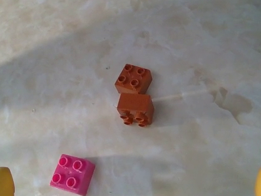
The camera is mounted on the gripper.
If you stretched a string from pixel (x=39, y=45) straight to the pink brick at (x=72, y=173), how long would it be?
About 8.4 inches

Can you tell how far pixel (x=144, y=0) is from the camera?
About 14.4 inches

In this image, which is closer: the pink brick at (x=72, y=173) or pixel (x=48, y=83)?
The pink brick at (x=72, y=173)

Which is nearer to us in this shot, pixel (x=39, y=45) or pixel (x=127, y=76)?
Pixel (x=127, y=76)

